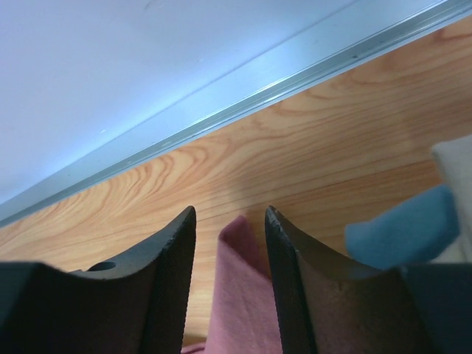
- side-to-side offset of the pink cloth @ [243, 321] from fingertips
Give it in centimetres.
= 0.7 right
- Need depth of the pink cloth @ [243, 321] from the camera. Give it in centimetres.
= 14.7
